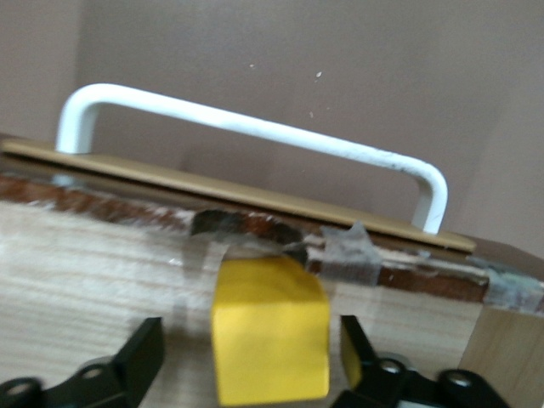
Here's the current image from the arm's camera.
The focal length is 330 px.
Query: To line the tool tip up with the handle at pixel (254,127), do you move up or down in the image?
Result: Up.
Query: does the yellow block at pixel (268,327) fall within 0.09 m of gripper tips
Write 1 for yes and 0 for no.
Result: 1
